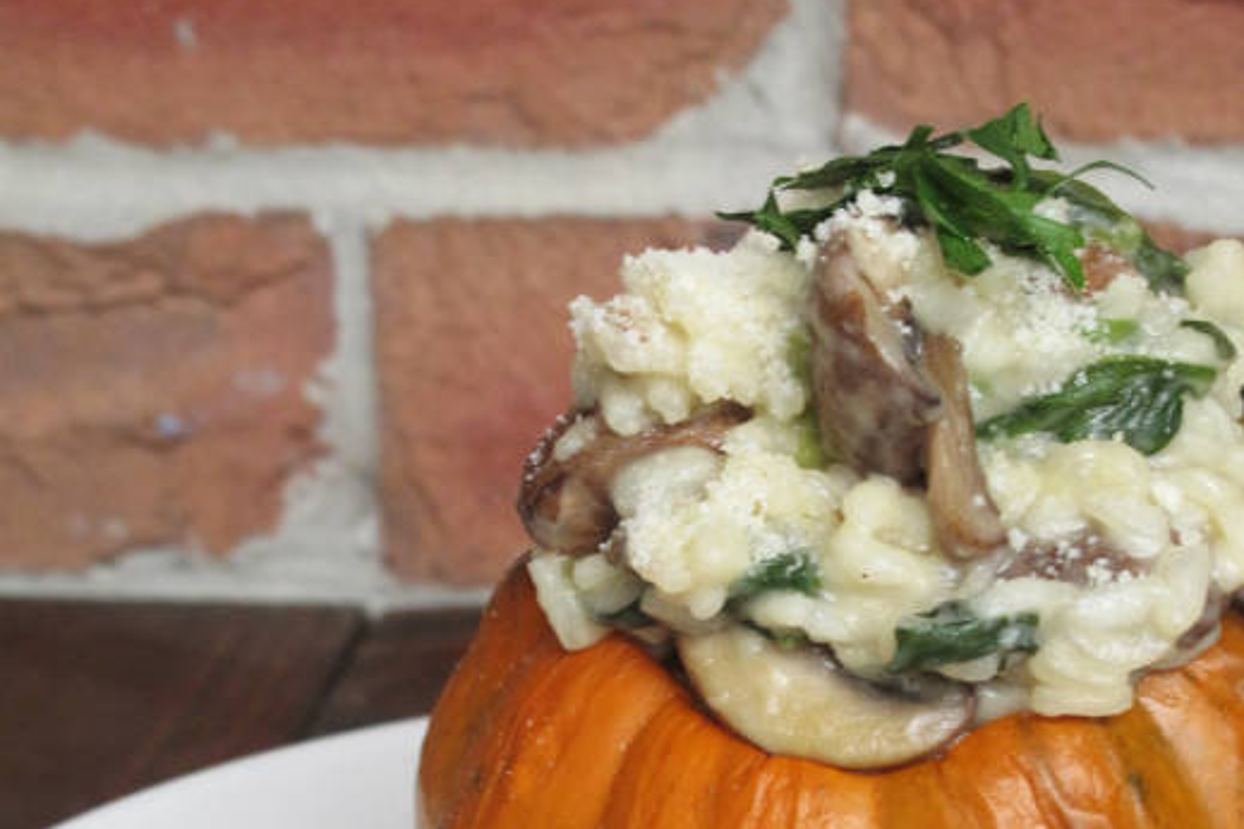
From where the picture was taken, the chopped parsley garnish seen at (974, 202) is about 46 centimetres away.
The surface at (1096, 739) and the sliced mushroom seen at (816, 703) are 3 centimetres apart.
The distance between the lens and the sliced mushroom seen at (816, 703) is 45 centimetres.
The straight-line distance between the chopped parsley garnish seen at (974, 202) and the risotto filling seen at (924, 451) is 3 centimetres.
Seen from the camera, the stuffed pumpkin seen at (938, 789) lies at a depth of 45 centimetres.
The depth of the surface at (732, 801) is 45 centimetres.
